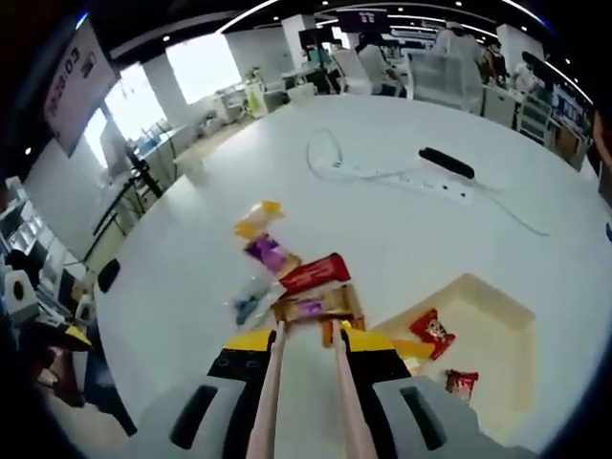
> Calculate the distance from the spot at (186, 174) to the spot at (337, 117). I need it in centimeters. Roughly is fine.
Straight line: 47 cm.
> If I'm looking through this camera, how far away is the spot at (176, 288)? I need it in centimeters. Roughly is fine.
26 cm from the camera.
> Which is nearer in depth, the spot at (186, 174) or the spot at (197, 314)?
The nearer one is the spot at (197, 314).
